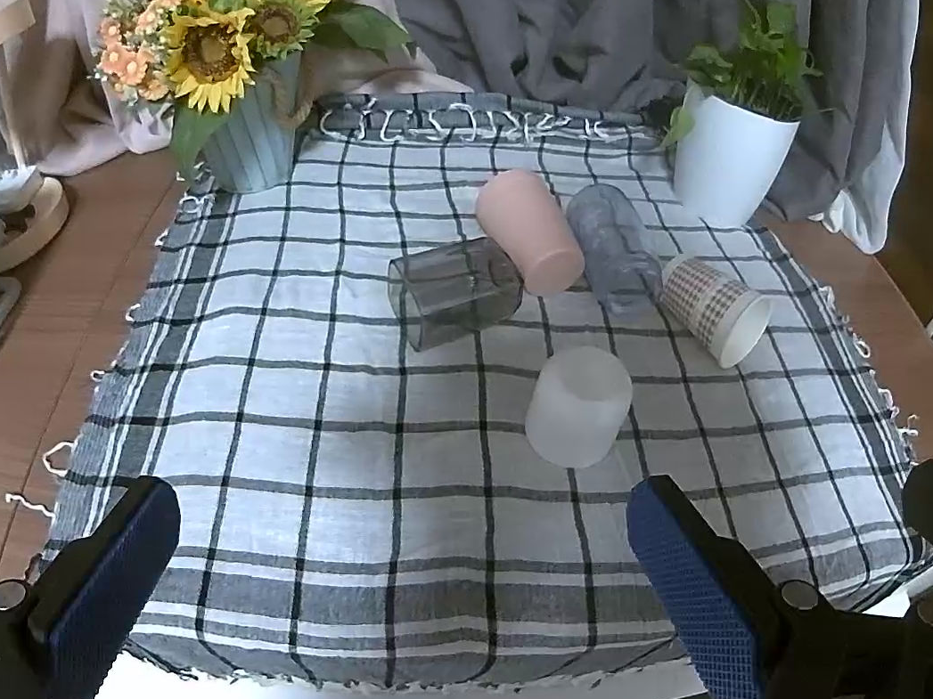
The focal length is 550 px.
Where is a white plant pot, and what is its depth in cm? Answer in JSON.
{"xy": [732, 152], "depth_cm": 48.5}
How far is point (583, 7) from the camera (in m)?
0.551
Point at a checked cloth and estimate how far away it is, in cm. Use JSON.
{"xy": [376, 526], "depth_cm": 32.9}
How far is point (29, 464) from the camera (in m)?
0.353
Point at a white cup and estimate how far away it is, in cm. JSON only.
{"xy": [579, 405], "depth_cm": 32.0}
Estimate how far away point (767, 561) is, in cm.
29.0
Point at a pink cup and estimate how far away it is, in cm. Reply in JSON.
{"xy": [520, 212], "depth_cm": 46.1}
